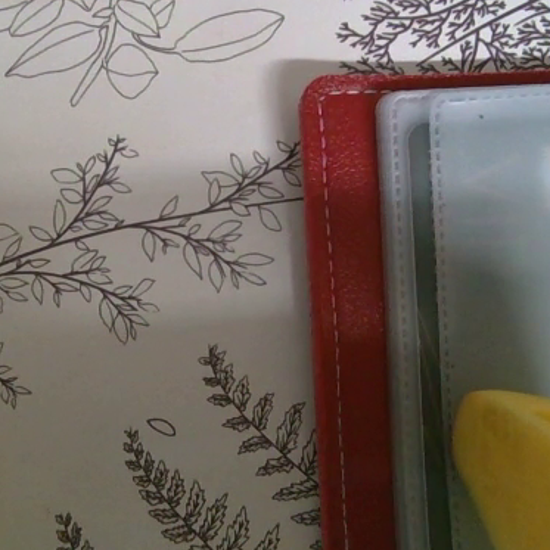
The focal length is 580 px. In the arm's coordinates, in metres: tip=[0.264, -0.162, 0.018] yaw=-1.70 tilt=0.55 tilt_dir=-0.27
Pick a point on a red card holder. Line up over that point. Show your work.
Red card holder: at (339, 139)
Spot straight below the gripper: (210, 406)
Error right in the picture: about 0.022 m
Error up in the picture: about 0.045 m
Picture right, in the arm's axes = (cos(yaw), sin(yaw)) = (cos(-1.70), sin(-1.70)) = (-0.129, -0.992)
Picture up, in the arm's axes = (-sin(yaw), cos(yaw)) = (0.992, -0.129)
Move = error right * picture right + error up * picture up = 0.022 * (-0.129, -0.992) + 0.045 * (0.992, -0.129) = (0.042, -0.028) m
Target = tip + move = (0.264, -0.162) + (0.042, -0.028) = (0.306, -0.190) m
Distance to move = sqrt(0.042^2 + (-0.028)^2) = 0.050 m
Lined up already (within 0.02 m)? 0.050 >= 0.02, so no
